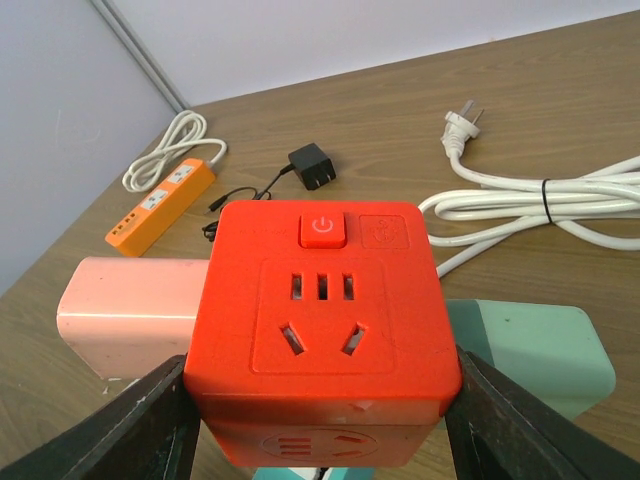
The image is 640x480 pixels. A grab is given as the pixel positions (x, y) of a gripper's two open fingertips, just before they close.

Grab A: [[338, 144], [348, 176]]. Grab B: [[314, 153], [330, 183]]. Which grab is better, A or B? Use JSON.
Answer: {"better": "B", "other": "slips"}

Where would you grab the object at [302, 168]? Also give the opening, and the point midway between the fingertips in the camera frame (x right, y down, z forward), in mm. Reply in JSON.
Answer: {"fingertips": [[294, 185], [336, 158]], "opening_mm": 55, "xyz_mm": [-7, -77, 432]}

